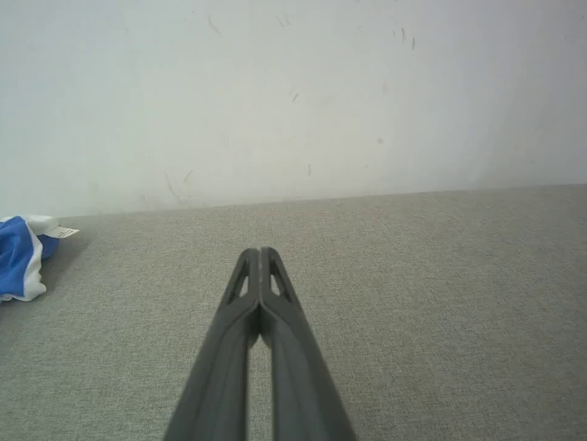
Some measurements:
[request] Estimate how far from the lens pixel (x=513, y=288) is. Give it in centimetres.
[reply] about 26.9 cm
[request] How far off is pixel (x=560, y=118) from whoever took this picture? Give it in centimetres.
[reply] about 57.3 cm
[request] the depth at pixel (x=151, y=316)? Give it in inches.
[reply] about 10.2 in
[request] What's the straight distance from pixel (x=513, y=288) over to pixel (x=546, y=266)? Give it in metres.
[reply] about 0.050 m
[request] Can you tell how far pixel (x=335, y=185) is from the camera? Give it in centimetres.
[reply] about 58.4 cm
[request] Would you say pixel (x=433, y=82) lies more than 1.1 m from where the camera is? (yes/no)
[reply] no
